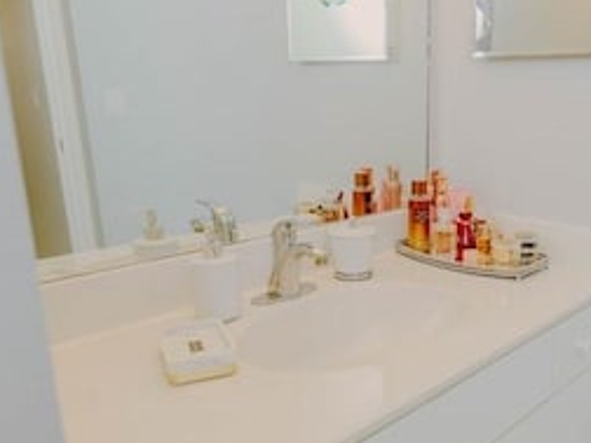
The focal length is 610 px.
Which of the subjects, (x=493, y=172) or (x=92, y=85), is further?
(x=493, y=172)

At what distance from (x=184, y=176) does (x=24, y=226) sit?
814 millimetres

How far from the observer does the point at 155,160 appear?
1.17 metres

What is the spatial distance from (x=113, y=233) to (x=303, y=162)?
0.45m

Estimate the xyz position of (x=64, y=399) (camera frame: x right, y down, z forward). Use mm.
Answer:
(-285, 237, 869)

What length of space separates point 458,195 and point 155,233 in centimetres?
72

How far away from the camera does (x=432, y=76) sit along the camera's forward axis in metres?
1.54

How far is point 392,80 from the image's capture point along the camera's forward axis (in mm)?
1501

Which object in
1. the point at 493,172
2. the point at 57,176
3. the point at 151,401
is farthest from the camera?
the point at 493,172

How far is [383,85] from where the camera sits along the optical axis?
4.91 ft

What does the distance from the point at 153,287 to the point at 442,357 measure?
0.54 m

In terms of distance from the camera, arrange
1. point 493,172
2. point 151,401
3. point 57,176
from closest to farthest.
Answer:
point 151,401
point 57,176
point 493,172

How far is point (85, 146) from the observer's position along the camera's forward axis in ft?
3.59

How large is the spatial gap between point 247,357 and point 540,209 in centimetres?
76

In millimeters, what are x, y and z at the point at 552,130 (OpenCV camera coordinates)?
(584, -208, 1298)

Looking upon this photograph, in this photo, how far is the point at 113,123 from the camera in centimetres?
112

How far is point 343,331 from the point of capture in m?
1.25

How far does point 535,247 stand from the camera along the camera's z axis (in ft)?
4.26

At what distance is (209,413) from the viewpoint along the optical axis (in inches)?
31.1

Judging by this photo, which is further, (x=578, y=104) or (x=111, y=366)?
(x=578, y=104)

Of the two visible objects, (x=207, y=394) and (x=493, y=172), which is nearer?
(x=207, y=394)

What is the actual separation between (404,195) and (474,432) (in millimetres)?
794

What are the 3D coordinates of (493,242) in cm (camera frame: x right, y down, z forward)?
(47, 5, 135)
